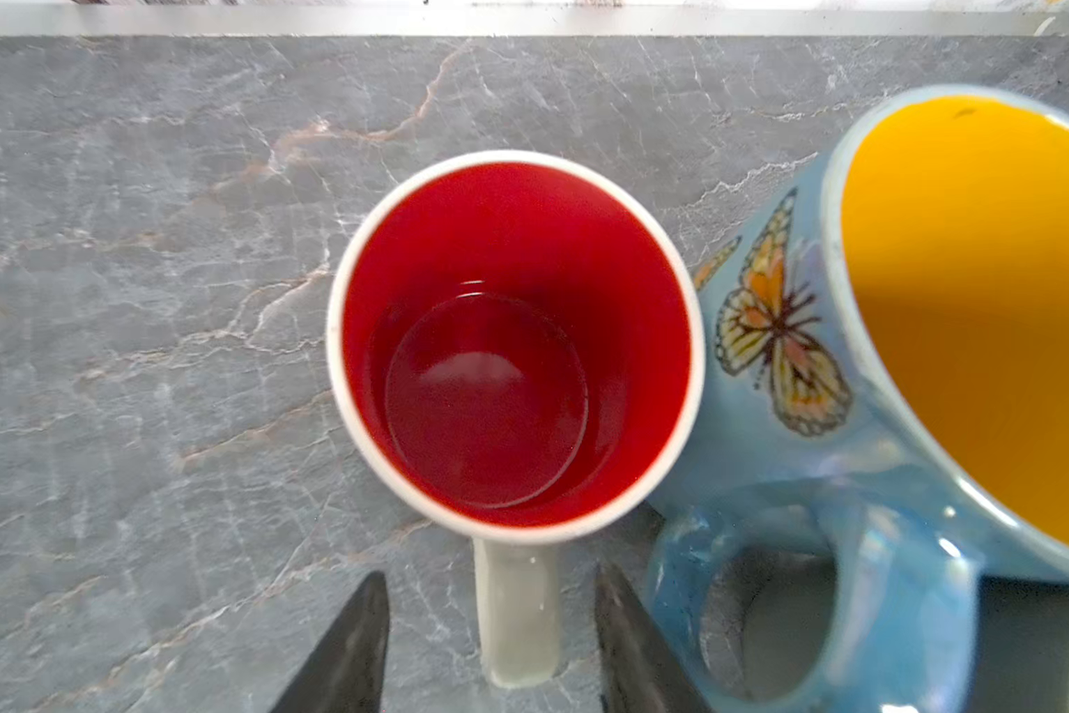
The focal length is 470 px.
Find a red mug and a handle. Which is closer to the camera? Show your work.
Red mug: pixel (515, 332), depth ~ 17.9 cm
Handle: pixel (873, 706), depth ~ 7.1 cm
Compare the depths: 7.1 < 17.9
Closer: handle
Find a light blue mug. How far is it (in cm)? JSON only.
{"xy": [821, 465], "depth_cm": 8.5}
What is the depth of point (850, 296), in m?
0.075
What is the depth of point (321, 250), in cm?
19.1
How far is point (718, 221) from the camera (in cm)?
21.9
